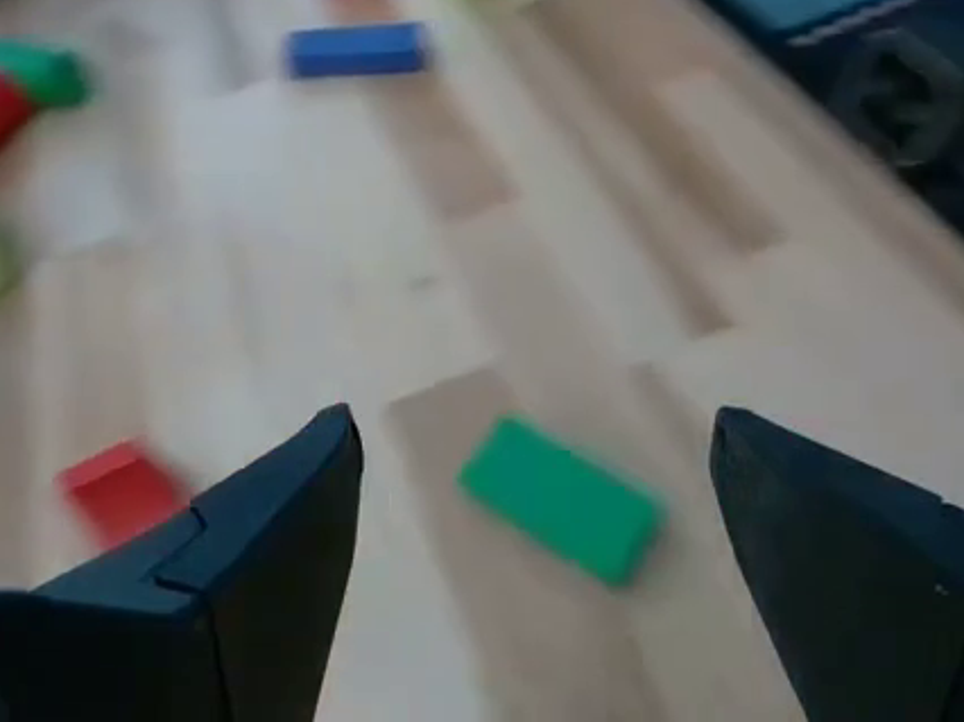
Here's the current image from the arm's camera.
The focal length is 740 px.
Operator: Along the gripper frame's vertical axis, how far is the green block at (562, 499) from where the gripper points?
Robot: 7.6 cm down
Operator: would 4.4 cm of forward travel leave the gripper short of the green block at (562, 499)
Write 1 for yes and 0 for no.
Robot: 1
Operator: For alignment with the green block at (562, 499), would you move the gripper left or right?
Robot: right
